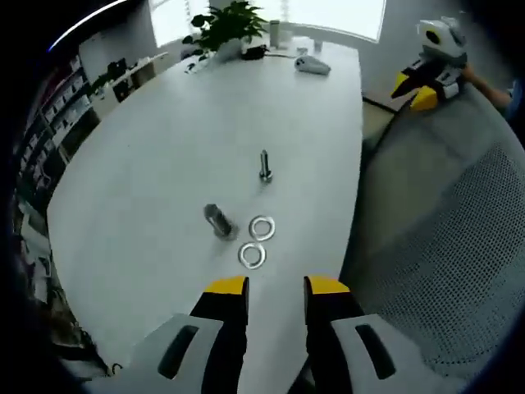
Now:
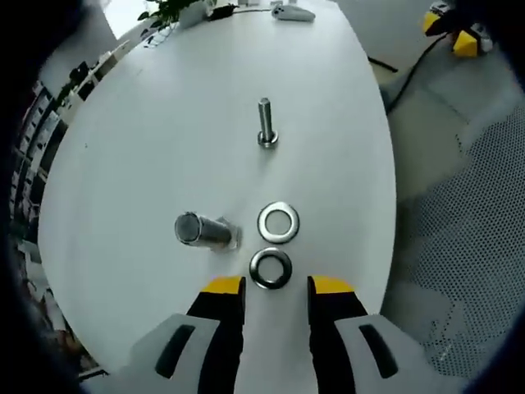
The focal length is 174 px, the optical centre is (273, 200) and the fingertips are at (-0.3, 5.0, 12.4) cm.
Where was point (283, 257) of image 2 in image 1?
[261, 249]
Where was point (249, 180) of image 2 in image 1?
[247, 198]
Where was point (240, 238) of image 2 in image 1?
[236, 232]
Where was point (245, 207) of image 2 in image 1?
[242, 214]
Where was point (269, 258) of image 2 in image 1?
[252, 248]
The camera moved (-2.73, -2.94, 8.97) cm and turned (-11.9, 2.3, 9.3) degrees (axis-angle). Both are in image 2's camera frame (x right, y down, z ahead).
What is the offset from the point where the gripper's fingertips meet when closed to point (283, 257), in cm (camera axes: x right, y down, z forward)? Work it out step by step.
Same point in image 1: (261, 249)
Lens distortion: small
With the camera's turn undone = (261, 249) rotated by (11.9, -2.3, -9.3) degrees = (259, 214)
Parallax in y = 214 − 257 = -43 px
Pixels from centre = 214 − 200 = 14 px
Depth = (focal length × move down − pixels from centre × move ahead) ÷ parallax = (174 × (-2.94) − 14 × 8.97) ÷ (-43) = (-511.56 − 125.58) ÷ (-43) = -637.14 ÷ (-43) = 14.8 cm
Right of the camera ≈ 0.9 cm
Down from the camera ≈ 5.0 cm
From the fingertips = (right, down, depth) − fingertips = (0.9, 5.0, 14.8) − (-0.3, 5.0, 12.4) = (1.2, 0.0, 2.4) cm
Would closing now pinch that exact spot? no
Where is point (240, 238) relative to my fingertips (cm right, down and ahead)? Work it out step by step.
Same point in image 1: (236, 232)
Lens distortion: small
With the camera's turn undone = (236, 232) rotated by (11.9, -2.3, -9.3) degrees = (232, 202)
Parallax in y = 202 − 238 = -36 px
Pixels from centre = 202 − 200 = 2 px
Depth = (focal length × move down − pixels from centre × move ahead) ÷ parallax = (174 × (-2.94) − 2 × 8.97) ÷ (-36) = (-511.56 − 17.94) ÷ (-36) = -529.5 ÷ (-36) = 14.7 cm
Right of the camera = (x − centre x) × depth ÷ focal length = (240 − 273) × 14.7 ÷ 174 = -2.8 cm
Down from the camera = (y − centre y) × depth ÷ focal length = (238 − 200) × 14.7 ÷ 174 = 3.2 cm
From the fingertips = (right, down, depth) − fingertips = (-2.8, 3.2, 14.7) − (-0.3, 5.0, 12.4) = (-2.5, -1.8, 2.3) cm
Would closing now pinch that exact spot? no
